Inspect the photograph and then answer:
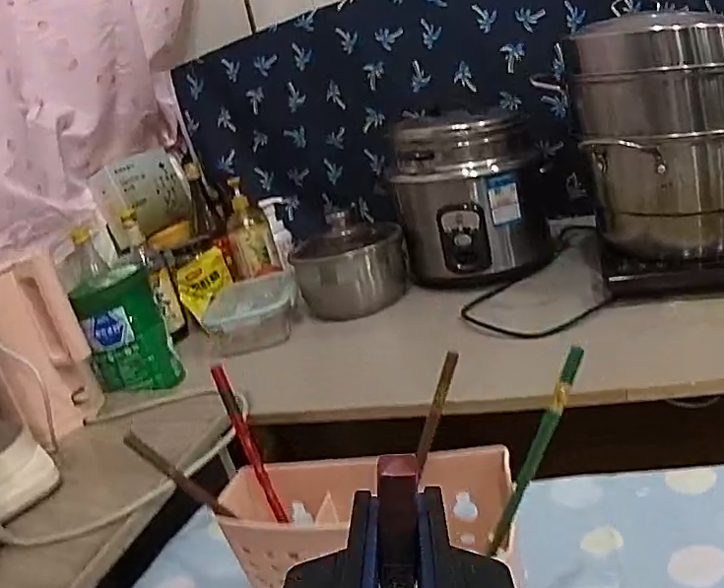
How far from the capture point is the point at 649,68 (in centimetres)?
65.5

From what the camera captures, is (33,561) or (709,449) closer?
(33,561)

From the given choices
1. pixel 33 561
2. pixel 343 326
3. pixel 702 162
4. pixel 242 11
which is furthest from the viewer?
pixel 242 11

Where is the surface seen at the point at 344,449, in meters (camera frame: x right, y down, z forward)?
(-0.023, 0.195, 0.753)

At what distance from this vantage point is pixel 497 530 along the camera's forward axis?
13.79 inches

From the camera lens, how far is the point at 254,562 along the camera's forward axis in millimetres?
372

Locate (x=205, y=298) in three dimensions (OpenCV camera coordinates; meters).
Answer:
(-0.285, 0.006, 1.091)

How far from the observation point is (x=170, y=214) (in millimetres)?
1261

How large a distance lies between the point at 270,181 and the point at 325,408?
0.762m

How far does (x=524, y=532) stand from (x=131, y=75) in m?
1.108

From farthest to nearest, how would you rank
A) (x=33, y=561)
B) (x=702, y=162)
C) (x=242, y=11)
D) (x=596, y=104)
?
(x=242, y=11) > (x=596, y=104) > (x=702, y=162) > (x=33, y=561)

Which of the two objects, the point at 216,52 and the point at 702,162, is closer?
the point at 702,162

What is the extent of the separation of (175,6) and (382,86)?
0.511m

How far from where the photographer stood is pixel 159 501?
576mm

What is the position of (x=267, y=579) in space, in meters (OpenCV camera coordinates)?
(-0.066, 0.190, 0.376)

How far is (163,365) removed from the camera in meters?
0.870

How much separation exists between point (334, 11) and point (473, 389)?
2.701 ft

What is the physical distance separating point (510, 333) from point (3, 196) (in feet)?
2.633

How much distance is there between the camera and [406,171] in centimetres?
93.6

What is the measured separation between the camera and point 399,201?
96.8cm

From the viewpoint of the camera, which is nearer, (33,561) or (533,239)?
(33,561)

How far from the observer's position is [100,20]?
40.40 inches

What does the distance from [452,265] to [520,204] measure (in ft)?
0.464
